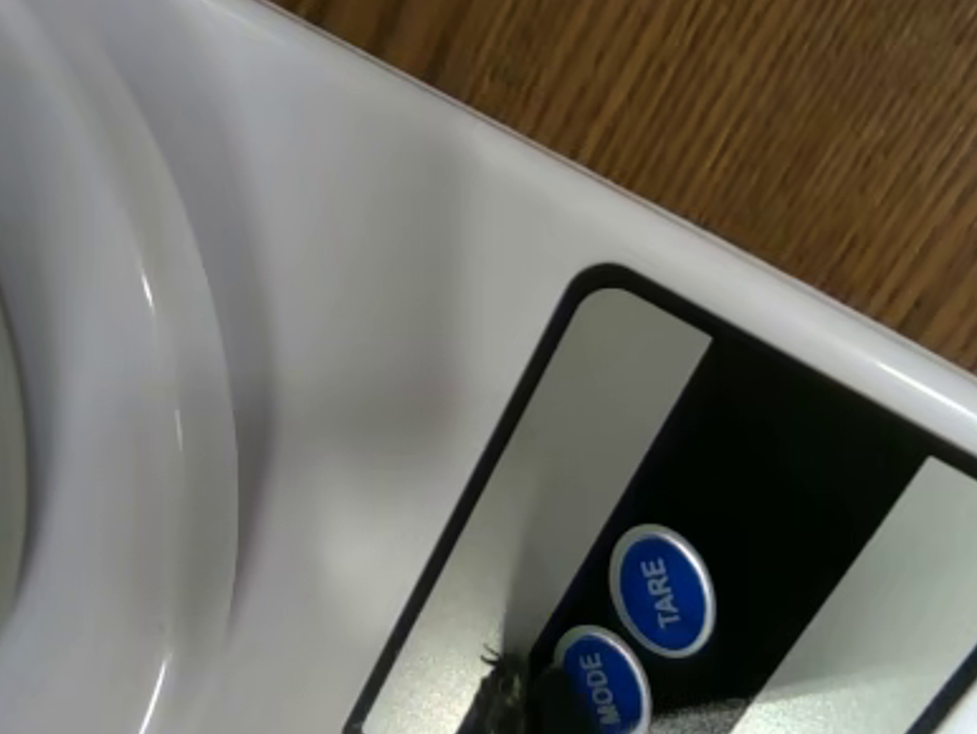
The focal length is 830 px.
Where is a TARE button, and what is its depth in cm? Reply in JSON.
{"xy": [661, 588], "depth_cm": 8.9}
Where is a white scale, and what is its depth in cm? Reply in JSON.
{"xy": [289, 246], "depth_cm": 9.3}
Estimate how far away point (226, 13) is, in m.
0.094
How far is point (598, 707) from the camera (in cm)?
9.4
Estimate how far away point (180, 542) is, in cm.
9.0
